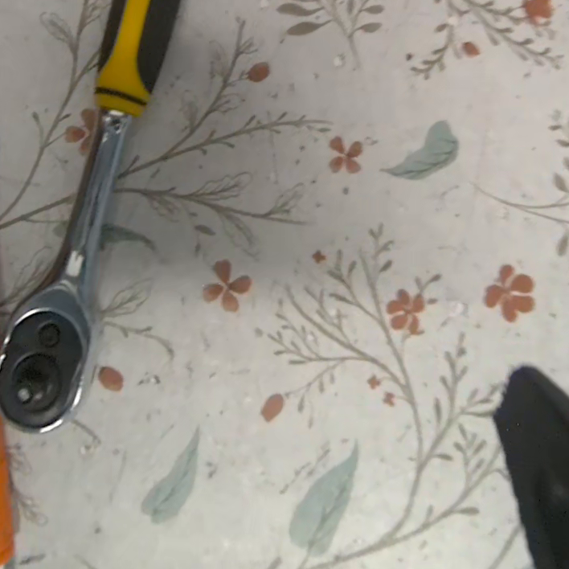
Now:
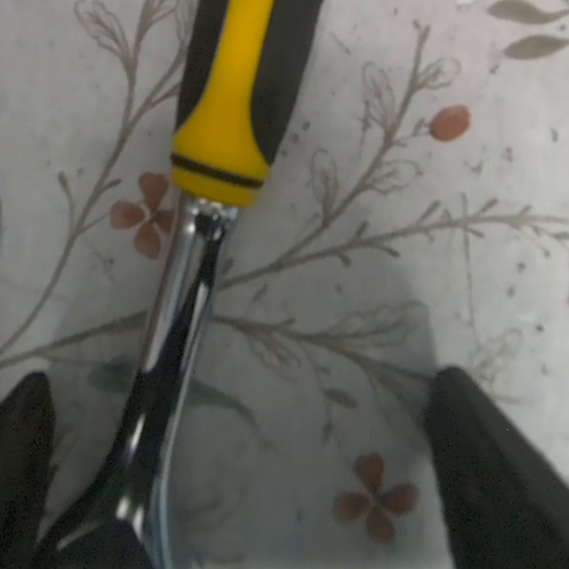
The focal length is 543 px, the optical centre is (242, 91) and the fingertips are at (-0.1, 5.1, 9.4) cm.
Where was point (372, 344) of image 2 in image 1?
[221, 197]
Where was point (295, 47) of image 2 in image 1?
[164, 29]
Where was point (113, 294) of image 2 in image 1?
[67, 180]
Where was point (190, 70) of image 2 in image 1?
[105, 44]
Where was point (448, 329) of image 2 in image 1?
[264, 185]
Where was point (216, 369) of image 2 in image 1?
[131, 219]
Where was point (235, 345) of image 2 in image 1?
[142, 204]
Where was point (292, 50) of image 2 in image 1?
[162, 30]
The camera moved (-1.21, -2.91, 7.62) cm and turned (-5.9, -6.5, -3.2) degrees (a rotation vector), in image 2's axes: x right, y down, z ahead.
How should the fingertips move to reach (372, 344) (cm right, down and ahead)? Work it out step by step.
Match in image 1: (221, 197)
Lens distortion: small
Corrected for the turn = (221, 197) rotated by (5.9, 6.5, 3.2) degrees = (278, 140)
Shift in y = 140 − 344 = -204 px
Pixels from centre = 140 − 91 = 49 px
Depth = (focal length × move down − pixels from centre × move ahead) / shift = (543 × (-2.91) − 49 × 7.62) / (-204) = (-1580.13 − 373.38) / (-204) = -1953.51 / (-204) = 9.6 cm
Right of the camera ≈ 2.3 cm
Down from the camera ≈ 4.2 cm
From the fingertips = (right, down, depth) − fingertips = (2.3, 4.2, 9.6) − (-0.1, 5.1, 9.4) = (2.4, -0.9, 0.2) cm
Between the fingers? maybe
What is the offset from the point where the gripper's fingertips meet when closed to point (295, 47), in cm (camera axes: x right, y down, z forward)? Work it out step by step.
Match in image 1: (164, 29)
Lens distortion: small
Corrected for the turn = (164, 29) rotated by (5.9, 6.5, 3.2) degrees = (231, -30)
Shift in y = -30 − 47 = -77 px
Pixels from centre = -30 − 91 = -121 px
Depth = (focal length × move down − pixels from centre × move ahead) / shift = (543 × (-2.91) − (-121) × 7.62) / (-77) = (-1580.13 − (-922.02)) / (-77) = -658.11 / (-77) = 8.5 cm
Right of the camera = (x − centre x) × depth / focal length = (295 − 242) × 8.5 / 543 = 0.8 cm
Down from the camera = (y − centre y) × depth / focal length = (47 − 91) × 8.5 / 543 = -0.7 cm
From the fingertips = (right, down, depth) − fingertips = (0.8, -0.7, 8.5) − (-0.1, 5.1, 9.4) = (0.9, -5.8, -0.9) cm
Between the fingers? no
